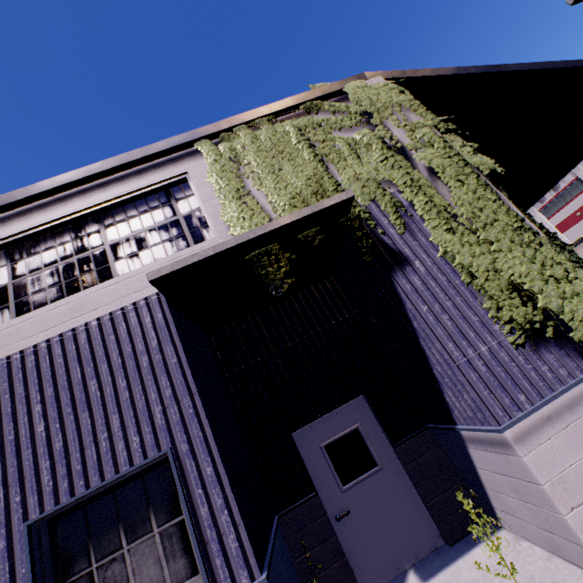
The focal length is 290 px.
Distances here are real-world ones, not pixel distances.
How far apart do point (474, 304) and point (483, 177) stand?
2169mm

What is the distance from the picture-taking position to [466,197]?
14.1ft

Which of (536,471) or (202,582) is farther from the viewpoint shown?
(536,471)

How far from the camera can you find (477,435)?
3857 millimetres

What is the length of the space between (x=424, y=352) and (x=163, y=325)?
3.68 metres

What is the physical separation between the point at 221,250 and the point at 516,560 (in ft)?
17.7

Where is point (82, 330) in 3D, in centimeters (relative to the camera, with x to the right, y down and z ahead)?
(-281, 52, 391)

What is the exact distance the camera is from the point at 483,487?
432cm

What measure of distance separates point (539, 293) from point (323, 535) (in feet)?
15.4

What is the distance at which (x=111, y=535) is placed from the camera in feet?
10.3

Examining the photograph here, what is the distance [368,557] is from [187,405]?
389 centimetres

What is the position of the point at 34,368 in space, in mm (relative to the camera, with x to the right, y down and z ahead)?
(-3281, 981, 3717)

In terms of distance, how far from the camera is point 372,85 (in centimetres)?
554

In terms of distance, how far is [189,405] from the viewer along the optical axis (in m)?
3.50

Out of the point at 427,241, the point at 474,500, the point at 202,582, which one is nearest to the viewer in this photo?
the point at 202,582

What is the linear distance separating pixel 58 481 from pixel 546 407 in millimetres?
5606

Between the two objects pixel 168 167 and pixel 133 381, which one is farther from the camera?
pixel 168 167

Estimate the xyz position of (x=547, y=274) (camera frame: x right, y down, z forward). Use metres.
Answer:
(3.27, -0.21, 3.72)

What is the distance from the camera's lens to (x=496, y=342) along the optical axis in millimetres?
3742

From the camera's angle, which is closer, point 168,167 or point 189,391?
point 189,391

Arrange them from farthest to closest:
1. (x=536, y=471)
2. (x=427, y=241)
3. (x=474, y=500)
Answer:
(x=474, y=500)
(x=427, y=241)
(x=536, y=471)

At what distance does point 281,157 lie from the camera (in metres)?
5.06

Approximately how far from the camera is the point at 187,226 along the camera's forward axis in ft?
15.6
